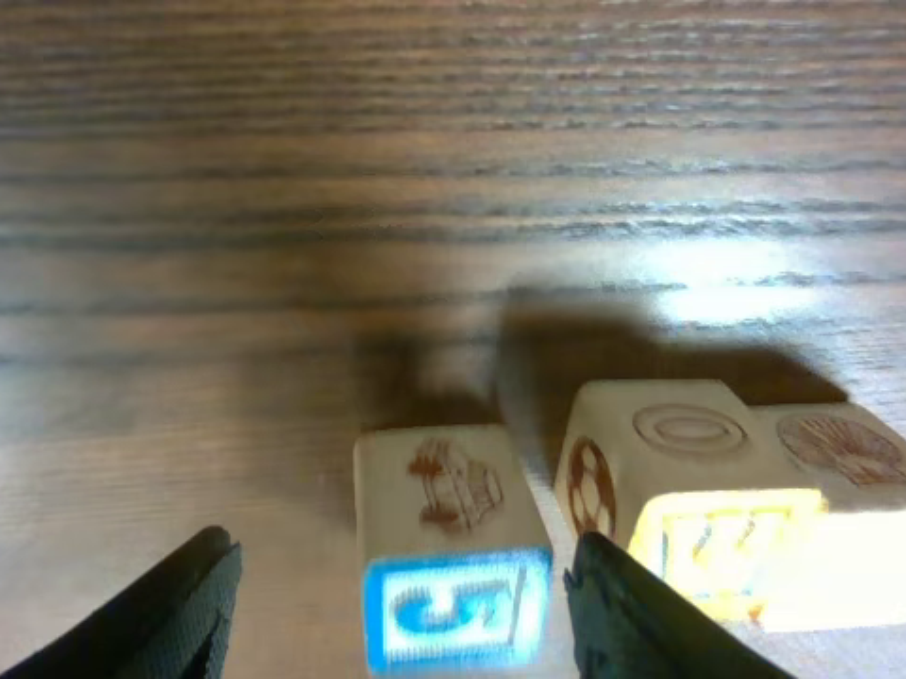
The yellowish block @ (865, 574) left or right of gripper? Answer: right
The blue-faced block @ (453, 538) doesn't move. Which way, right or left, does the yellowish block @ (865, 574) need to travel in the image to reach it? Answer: left
